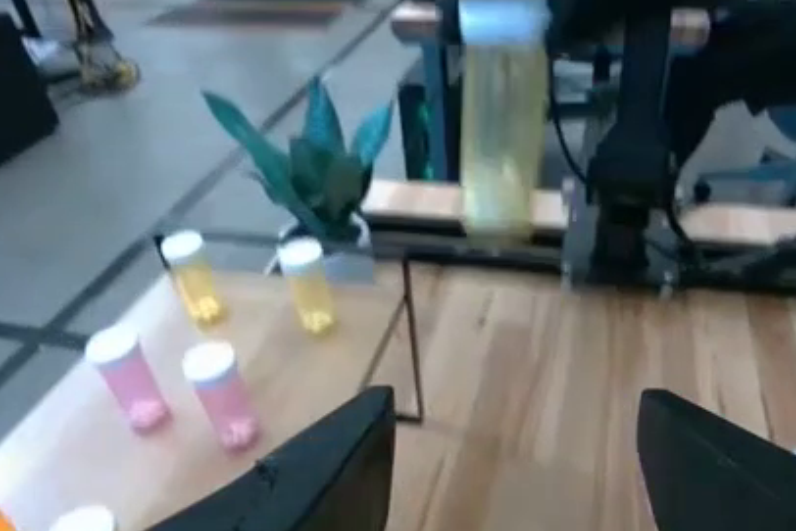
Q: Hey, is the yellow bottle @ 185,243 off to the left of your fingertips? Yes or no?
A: yes
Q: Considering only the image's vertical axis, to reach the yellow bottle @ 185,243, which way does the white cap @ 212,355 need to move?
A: up
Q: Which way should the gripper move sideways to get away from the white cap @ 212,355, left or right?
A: right
